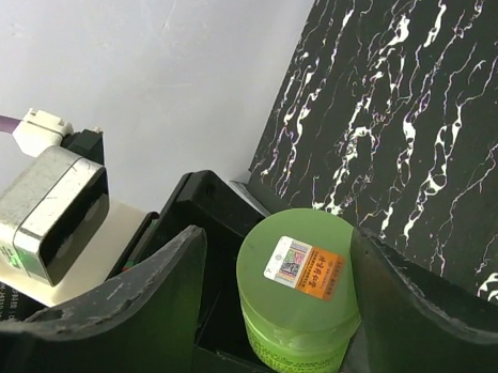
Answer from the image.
**Measure the width of the sticker at pixel (x=304, y=267) from the image.**
1.7 cm

